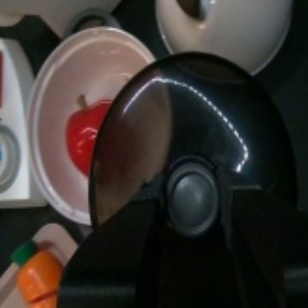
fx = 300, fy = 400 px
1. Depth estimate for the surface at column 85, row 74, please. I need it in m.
0.263 m
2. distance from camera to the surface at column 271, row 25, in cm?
22.1 cm
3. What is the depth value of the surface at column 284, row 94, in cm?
25.7 cm
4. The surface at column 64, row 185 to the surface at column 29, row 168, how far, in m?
0.044 m
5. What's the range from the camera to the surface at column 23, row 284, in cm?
26.0 cm
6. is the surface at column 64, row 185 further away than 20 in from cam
nope
